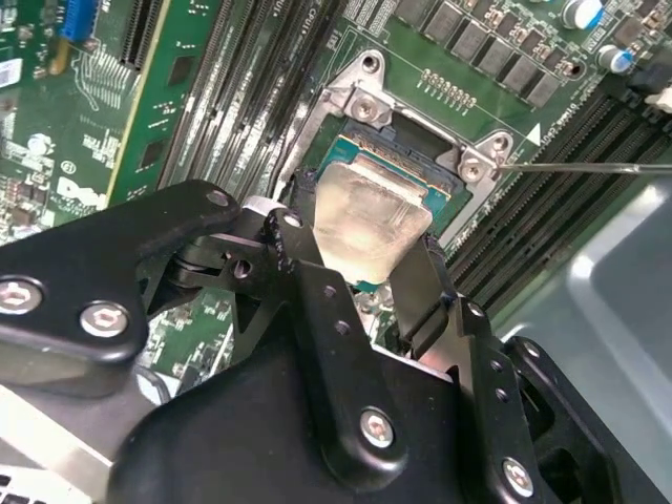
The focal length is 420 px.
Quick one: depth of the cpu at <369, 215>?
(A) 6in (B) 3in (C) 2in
A
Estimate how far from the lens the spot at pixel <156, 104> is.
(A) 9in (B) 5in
B
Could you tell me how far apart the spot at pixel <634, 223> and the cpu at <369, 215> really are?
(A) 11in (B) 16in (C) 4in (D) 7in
C
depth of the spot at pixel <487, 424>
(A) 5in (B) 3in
B
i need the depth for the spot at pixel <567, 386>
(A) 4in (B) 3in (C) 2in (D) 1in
A
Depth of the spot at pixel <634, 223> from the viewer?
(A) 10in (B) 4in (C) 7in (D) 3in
C
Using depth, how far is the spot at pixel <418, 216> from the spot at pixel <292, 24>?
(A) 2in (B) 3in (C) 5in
B
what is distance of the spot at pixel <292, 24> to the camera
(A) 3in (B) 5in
B
